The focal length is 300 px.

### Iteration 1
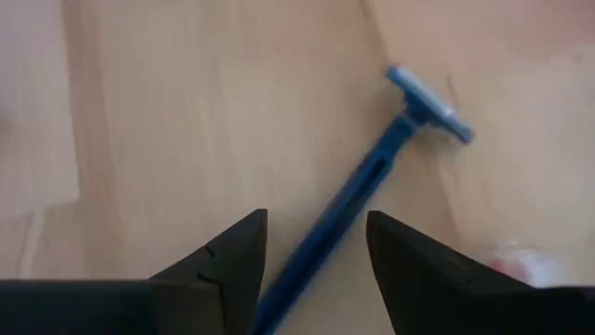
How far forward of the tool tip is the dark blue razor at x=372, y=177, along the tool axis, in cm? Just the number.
2.1

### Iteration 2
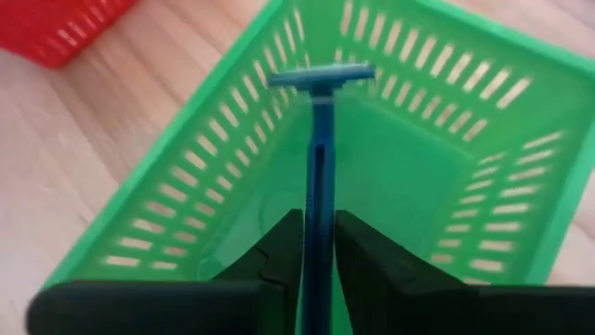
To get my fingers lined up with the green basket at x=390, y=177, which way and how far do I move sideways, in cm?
right by 3.6

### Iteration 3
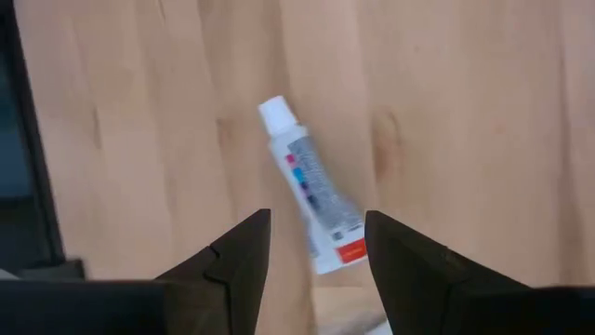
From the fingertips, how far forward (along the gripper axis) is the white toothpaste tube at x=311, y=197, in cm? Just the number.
5.4

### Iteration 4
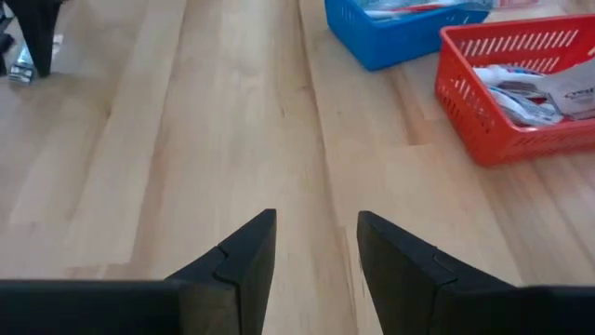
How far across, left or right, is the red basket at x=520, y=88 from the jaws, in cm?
right by 17.2
